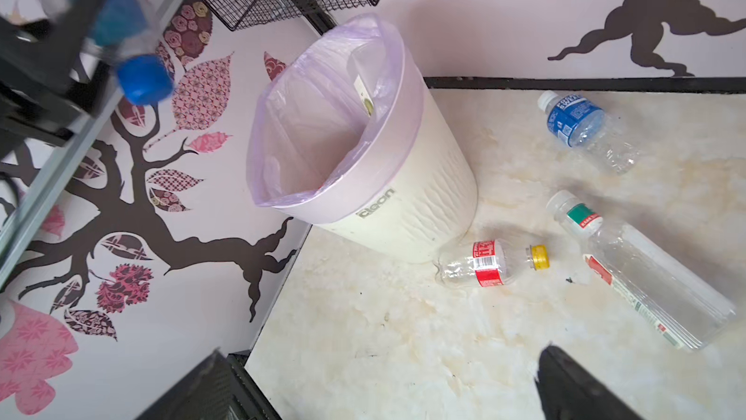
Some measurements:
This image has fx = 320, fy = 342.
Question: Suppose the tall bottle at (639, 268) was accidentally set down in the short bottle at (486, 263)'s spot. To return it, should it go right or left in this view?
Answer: Right

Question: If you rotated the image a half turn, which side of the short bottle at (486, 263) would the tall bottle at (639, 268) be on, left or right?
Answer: Left

